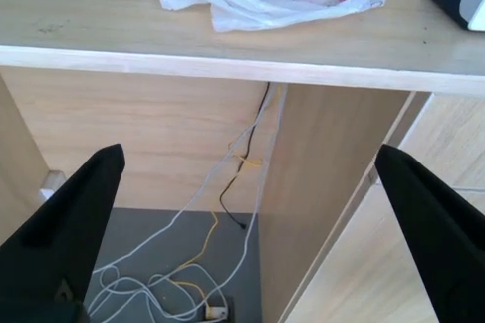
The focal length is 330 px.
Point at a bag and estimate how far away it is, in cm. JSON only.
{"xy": [254, 6], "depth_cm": 30.5}
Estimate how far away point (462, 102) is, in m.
0.331
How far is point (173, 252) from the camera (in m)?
1.259
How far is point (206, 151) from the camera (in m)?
1.120
